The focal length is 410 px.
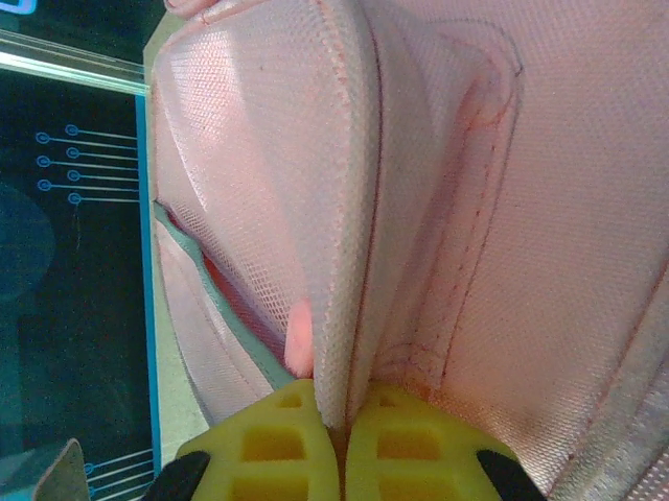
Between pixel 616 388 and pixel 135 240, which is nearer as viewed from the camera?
pixel 616 388

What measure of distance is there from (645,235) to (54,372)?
0.754 metres

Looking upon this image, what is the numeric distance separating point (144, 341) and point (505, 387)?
0.727 metres

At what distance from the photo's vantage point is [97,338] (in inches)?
25.93

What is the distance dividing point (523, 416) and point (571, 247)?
0.037 metres

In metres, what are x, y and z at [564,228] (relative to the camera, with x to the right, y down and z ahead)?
(0.046, -0.005, 0.081)

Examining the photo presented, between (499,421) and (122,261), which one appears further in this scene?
(122,261)

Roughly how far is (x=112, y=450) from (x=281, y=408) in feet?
2.439

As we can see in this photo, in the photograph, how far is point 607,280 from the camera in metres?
0.077

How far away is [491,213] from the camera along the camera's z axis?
0.287 feet

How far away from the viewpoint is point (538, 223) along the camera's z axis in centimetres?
8.4

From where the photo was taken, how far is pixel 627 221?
0.244 feet

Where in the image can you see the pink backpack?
(439, 208)

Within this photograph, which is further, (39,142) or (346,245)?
(39,142)

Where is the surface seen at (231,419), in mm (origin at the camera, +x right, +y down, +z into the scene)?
(-19, 30, 74)

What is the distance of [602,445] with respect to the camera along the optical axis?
0.247 ft

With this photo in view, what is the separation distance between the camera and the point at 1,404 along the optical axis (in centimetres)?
57.8

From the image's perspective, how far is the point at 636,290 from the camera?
74 millimetres
